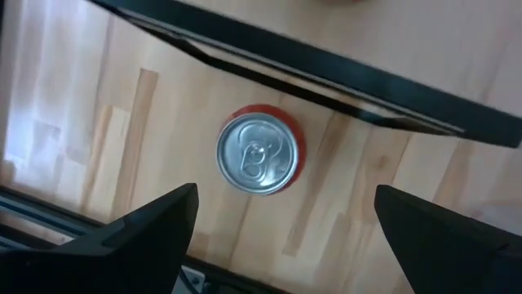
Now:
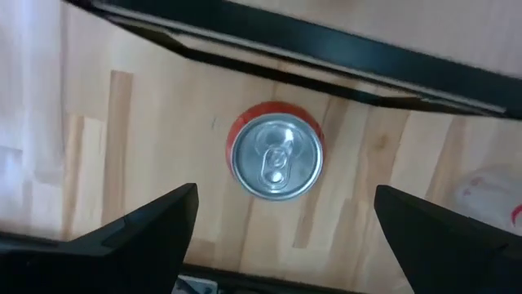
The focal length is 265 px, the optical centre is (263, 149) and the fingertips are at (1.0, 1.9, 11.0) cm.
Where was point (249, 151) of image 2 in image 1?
[233, 145]
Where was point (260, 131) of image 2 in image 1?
[245, 127]
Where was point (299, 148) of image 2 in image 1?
[278, 147]
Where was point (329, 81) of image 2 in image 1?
[334, 97]
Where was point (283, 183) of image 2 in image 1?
[260, 178]
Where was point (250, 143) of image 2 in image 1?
[235, 137]
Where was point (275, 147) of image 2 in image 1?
[256, 144]
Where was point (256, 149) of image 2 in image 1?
[239, 144]
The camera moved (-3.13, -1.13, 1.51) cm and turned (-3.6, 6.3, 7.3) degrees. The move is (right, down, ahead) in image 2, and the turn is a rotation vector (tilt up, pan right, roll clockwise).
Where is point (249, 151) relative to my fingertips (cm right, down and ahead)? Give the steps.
Same point in image 1: (233, 145)
Lens distortion: small
With the camera's turn undone = (233, 145) rotated by (3.6, -6.3, -7.3) degrees = (202, 134)
Disparity in x = 202 - 249 = -47 px
Pixels from centre = 202 - 263 = -61 px
Depth = (focal length * move right - pixels from centre * move ahead) / disparity = (265 * (-3.13) - (-61) * 1.51) / (-47) = (-829.45 - (-92.11)) / (-47) = -737.34 / (-47) = 15.7 cm
Right of the camera = (x - centre x) * depth / focal length = (249 - 263) * 15.7 / 265 = -0.8 cm
Down from the camera = (y - centre y) * depth / focal length = (151 - 149) * 15.7 / 265 = 0.1 cm
Offset = (right, down, depth) - fingertips = (-0.8, 0.1, 15.7) - (1.0, 1.9, 11.0) = (-1.8, -1.8, 4.7) cm
Between the fingers? no
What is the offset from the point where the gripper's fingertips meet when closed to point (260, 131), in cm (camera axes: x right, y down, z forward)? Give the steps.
Same point in image 1: (245, 127)
Lens distortion: small
With the camera's turn undone = (245, 127) rotated by (3.6, -6.3, -7.3) degrees = (211, 114)
Disparity in x = 211 - 260 = -49 px
Pixels from centre = 211 - 263 = -52 px
Depth = (focal length * move right - pixels from centre * move ahead) / disparity = (265 * (-3.13) - (-52) * 1.51) / (-49) = (-829.45 - (-78.52)) / (-49) = -750.93 / (-49) = 15.3 cm
Right of the camera = (x - centre x) * depth / focal length = (260 - 263) * 15.3 / 265 = -0.2 cm
Down from the camera = (y - centre y) * depth / focal length = (131 - 149) * 15.3 / 265 = -1.0 cm
Offset = (right, down, depth) - fingertips = (-0.2, -1.0, 15.3) - (1.0, 1.9, 11.0) = (-1.2, -2.9, 4.3) cm
Between the fingers? no
